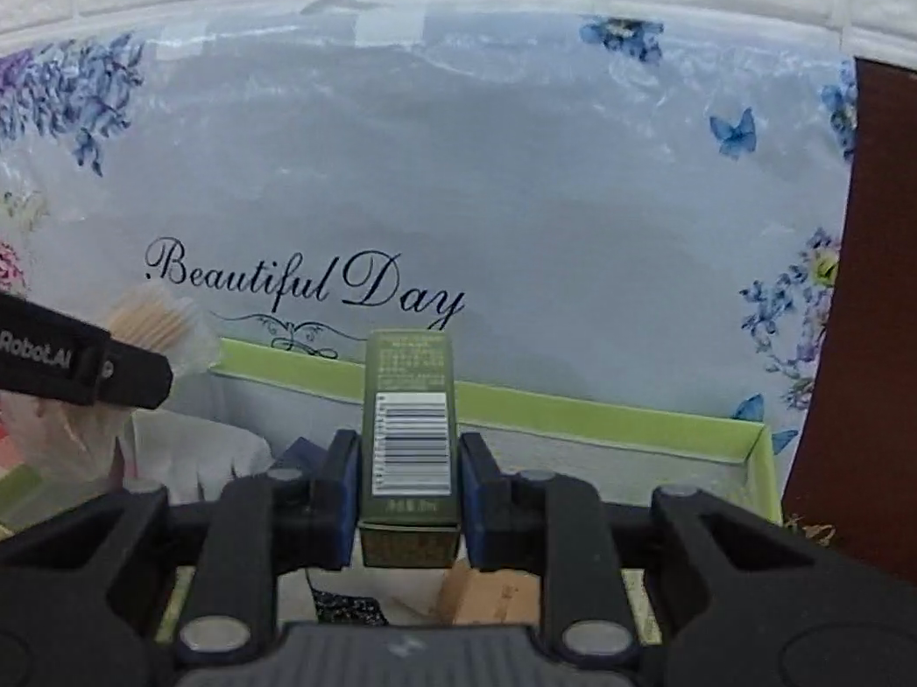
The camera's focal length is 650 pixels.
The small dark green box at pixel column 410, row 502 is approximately 0.019 m in width.
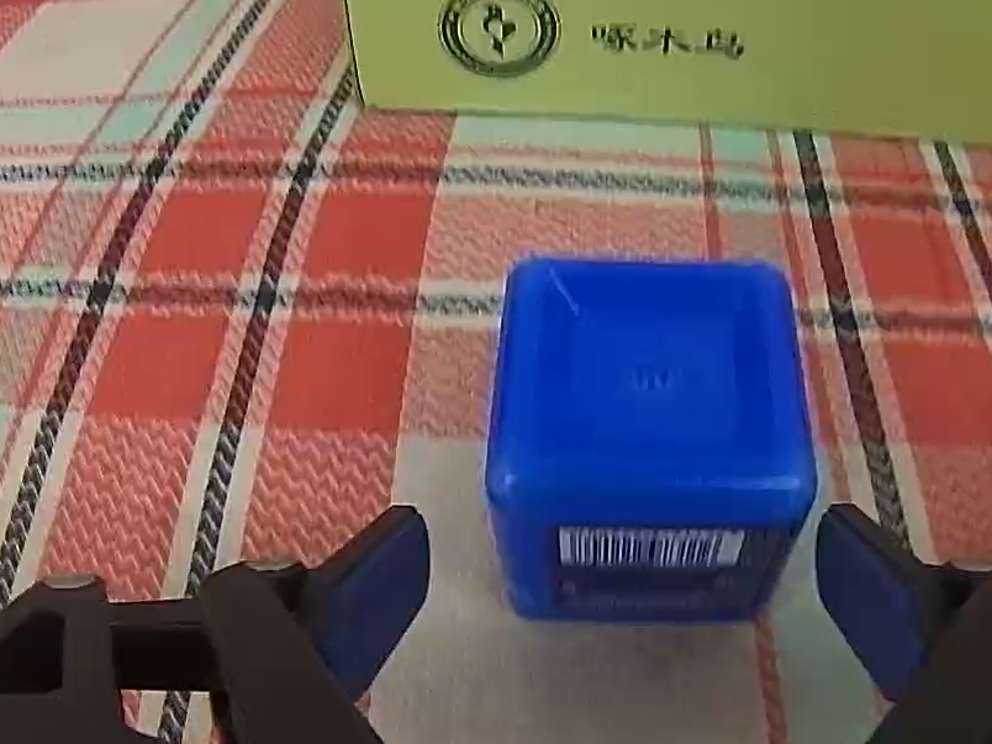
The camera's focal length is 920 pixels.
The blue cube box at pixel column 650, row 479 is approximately 0.053 m in width.
